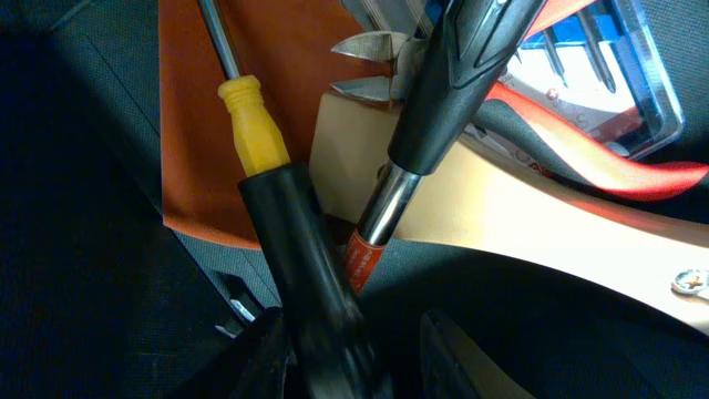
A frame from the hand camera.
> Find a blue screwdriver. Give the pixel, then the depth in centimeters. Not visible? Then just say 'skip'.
skip
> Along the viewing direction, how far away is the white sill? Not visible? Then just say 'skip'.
skip
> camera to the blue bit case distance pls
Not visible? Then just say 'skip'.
Roughly 11.0 centimeters.
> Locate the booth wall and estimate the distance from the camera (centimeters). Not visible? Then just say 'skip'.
skip
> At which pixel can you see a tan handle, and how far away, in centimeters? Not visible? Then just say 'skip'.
(532,226), 8.9 centimeters
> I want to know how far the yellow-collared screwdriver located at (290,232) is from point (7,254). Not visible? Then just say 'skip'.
They're about 6.6 centimeters apart.
